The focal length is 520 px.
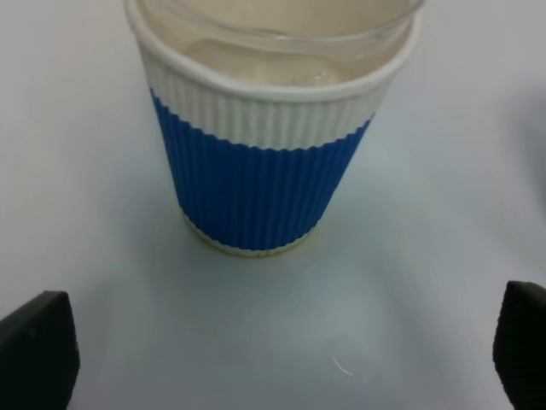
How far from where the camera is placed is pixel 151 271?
0.189 meters

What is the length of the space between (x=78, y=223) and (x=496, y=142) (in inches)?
7.58

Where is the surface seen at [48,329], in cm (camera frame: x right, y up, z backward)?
(-4.5, -2.5, -10.5)

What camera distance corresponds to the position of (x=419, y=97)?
266mm

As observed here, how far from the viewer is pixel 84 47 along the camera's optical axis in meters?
0.261

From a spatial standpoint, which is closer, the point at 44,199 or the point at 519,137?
the point at 44,199

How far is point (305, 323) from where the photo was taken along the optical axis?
183 millimetres

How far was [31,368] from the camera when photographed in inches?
3.87

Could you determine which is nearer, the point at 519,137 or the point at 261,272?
the point at 261,272

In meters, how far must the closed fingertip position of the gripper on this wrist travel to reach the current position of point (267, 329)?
0.061

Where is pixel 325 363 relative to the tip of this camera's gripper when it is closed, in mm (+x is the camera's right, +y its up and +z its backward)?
(14, -23, -54)

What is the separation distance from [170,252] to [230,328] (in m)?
0.038

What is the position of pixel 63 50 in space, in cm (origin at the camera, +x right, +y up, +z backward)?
(-10.3, 7.6, -25.7)

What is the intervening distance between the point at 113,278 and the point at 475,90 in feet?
0.676

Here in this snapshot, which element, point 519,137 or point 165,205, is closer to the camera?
point 165,205

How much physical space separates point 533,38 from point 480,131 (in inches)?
4.27

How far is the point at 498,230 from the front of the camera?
21.9 centimetres

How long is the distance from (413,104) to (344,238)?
94 mm

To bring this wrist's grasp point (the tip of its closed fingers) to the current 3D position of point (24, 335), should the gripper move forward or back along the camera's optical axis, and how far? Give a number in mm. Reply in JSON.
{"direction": "back", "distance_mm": 24}

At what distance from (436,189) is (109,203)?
0.139m

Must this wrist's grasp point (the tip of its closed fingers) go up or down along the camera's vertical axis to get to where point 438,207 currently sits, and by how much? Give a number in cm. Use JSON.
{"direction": "up", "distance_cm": 2.9}

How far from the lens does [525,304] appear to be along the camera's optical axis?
110 millimetres

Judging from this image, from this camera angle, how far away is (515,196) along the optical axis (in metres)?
0.232

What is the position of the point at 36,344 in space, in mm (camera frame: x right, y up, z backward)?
(-45, -26, -100)

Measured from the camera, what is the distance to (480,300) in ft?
0.649
